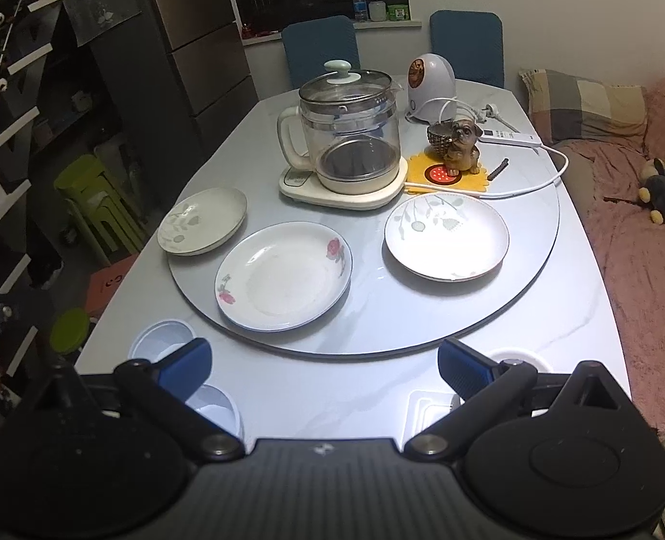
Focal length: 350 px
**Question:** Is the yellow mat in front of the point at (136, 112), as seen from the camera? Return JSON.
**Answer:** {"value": true}

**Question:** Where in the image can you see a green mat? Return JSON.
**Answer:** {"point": null}

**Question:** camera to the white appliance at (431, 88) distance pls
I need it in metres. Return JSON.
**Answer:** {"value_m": 0.72}

